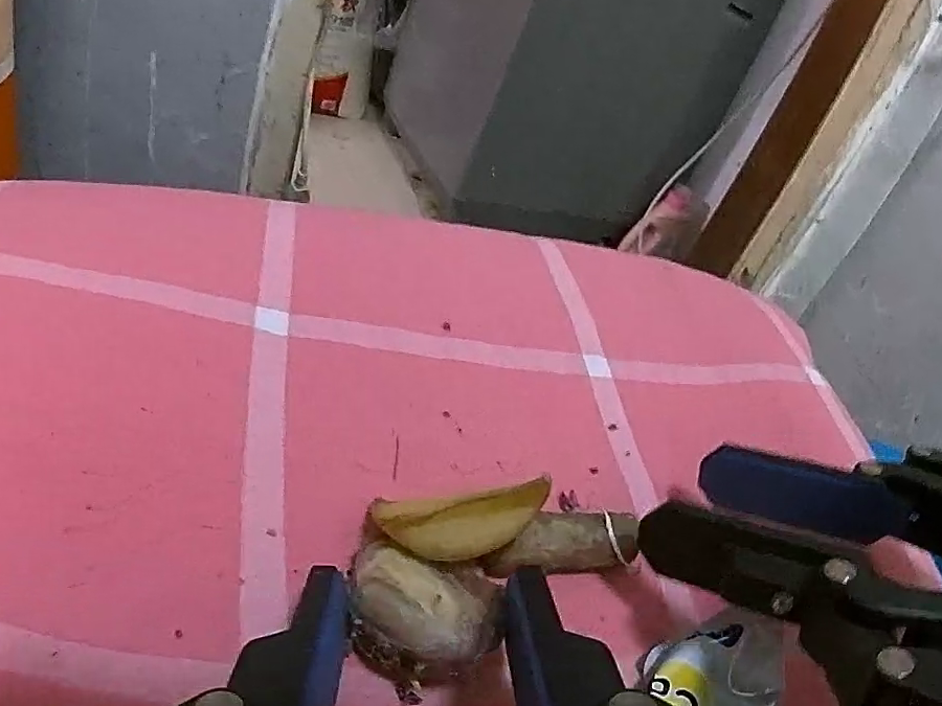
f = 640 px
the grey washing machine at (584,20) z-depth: 0.844 metres
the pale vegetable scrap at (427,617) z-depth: 0.117 metres
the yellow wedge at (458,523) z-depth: 0.131 metres
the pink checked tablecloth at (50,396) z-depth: 0.134 metres
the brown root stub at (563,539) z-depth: 0.146 metres
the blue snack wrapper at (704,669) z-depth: 0.128 metres
